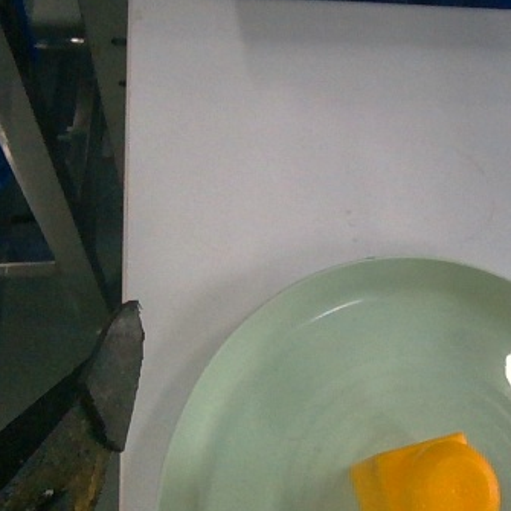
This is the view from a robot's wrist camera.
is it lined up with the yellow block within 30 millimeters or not no
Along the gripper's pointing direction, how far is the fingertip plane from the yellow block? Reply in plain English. Looks like 29 millimeters.
